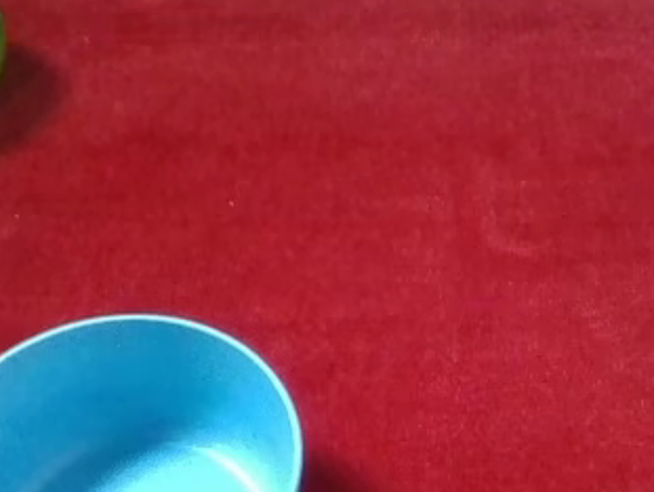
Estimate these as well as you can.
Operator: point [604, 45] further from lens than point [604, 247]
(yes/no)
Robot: Yes.
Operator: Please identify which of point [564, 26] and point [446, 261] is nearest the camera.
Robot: When point [564, 26] and point [446, 261] are compared by distance to the camera, the closer is point [446, 261].
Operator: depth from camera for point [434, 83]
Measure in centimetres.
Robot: The depth of point [434, 83] is 58.9 cm.
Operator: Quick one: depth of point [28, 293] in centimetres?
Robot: The distance from the camera to point [28, 293] comes out to 50.6 cm.
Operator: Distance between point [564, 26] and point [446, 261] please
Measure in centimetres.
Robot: distance from point [564, 26] to point [446, 261] is roughly 16.9 cm
